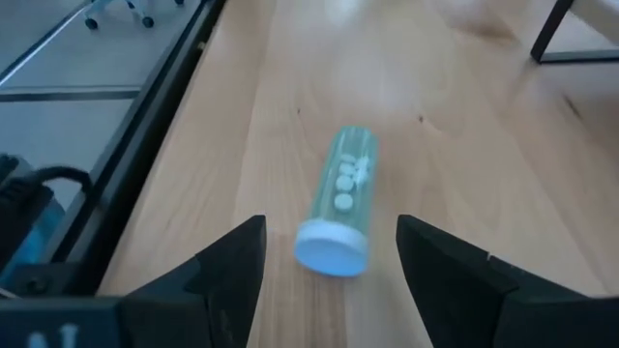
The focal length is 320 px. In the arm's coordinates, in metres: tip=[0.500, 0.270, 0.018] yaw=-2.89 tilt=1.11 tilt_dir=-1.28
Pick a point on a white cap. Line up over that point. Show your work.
White cap: at (330, 252)
Spot straight below the gripper: (340, 228)
Gap right in the image ≈ -0.003 m
Gap up in the image ≈ -0.004 m
Image right, in the arm's axes = (cos(yaw), sin(yaw)) = (cos(-2.89), sin(-2.89)) = (-0.969, -0.249)
Image up, in the arm's axes = (-sin(yaw), cos(yaw)) = (0.249, -0.969)
Move = gap right × image right + gap up × image up = -0.003 × (-0.969, -0.249) + (-0.004) × (0.249, -0.969) = (0.002, 0.005) m
New position = tip + move = (0.500, 0.270) + (0.002, 0.005) = (0.502, 0.275) m
Distance to move = √(0.002² + 0.005²) = 0.005 m
Lined up already (within 0.02 m)? 0.005 < 0.02, so yes
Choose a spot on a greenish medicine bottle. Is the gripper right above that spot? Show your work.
Greenish medicine bottle: at (340, 197)
Spot straight below the gripper: (340, 228)
Gap right in the image ≈ 0.001 m
Gap up in the image ≈ 0.016 m
Image right, in the arm's axes = (cos(yaw), sin(yaw)) = (cos(-2.89), sin(-2.89)) = (-0.969, -0.249)
Image up, in the arm's axes = (-sin(yaw), cos(yaw)) = (0.249, -0.969)
Move = gap right × image right + gap up × image up = 0.001 × (-0.969, -0.249) + 0.016 × (0.249, -0.969) = (0.003, -0.016) m
New position = tip + move = (0.500, 0.270) + (0.003, -0.016) = (0.503, 0.254) m
Distance to move = √(0.003² + (-0.016)²) = 0.016 m
Lined up (within 0.02 m)? 0.016 < 0.02, so yes
